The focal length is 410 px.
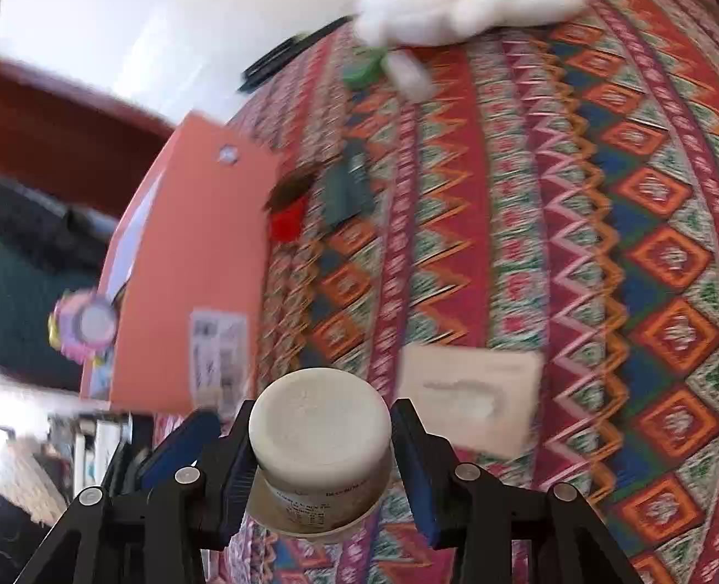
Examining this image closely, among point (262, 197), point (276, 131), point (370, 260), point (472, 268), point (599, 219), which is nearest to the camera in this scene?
point (599, 219)

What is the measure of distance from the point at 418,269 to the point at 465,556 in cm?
20.9

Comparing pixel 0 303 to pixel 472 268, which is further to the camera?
pixel 0 303

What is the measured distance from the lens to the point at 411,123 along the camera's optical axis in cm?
30.5

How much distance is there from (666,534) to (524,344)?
0.380 feet

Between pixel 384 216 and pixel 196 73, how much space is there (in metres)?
0.791

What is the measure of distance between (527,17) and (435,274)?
223mm

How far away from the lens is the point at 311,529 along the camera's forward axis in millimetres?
91

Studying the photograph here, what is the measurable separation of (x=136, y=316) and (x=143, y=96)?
2.883 ft

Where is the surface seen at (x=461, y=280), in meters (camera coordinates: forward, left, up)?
(0.226, -0.058, 0.007)

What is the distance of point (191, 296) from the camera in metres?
0.305

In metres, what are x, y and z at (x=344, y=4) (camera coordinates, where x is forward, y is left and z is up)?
(0.621, 0.021, 0.539)

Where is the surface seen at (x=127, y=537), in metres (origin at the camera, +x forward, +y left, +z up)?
(0.056, 0.043, -0.044)

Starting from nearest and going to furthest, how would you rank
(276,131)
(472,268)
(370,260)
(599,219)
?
(599,219) → (472,268) → (370,260) → (276,131)

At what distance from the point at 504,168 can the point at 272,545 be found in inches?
11.82

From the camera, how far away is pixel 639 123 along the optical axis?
0.573 feet

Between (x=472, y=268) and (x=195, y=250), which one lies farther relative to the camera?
(x=195, y=250)

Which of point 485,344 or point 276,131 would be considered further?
point 276,131

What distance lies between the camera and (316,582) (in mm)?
211

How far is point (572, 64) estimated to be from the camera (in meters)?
0.217

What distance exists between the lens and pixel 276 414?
3.55 inches

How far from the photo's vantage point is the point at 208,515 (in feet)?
0.197

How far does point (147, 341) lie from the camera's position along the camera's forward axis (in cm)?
27.1
